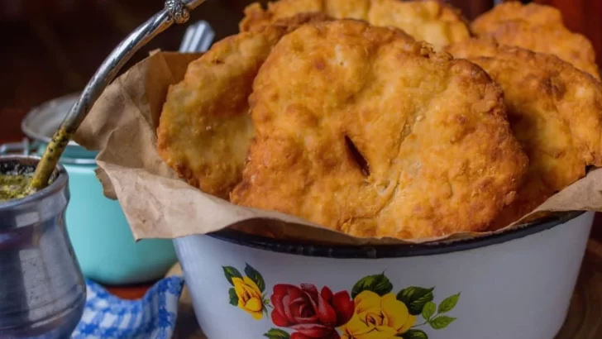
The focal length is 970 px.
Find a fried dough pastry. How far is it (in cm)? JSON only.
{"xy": [377, 136], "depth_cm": 46.7}
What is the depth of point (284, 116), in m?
0.476
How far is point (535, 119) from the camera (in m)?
0.491
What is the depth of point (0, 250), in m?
0.456
